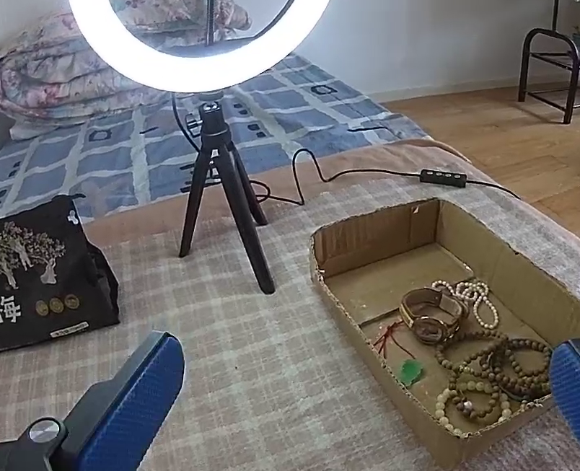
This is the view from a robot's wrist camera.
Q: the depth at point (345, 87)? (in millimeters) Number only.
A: 1136
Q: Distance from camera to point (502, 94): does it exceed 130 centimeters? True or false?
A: true
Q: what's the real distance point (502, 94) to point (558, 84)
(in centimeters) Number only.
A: 43.2
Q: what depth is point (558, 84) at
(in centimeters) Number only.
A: 200.4
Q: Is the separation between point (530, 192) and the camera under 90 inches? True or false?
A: true
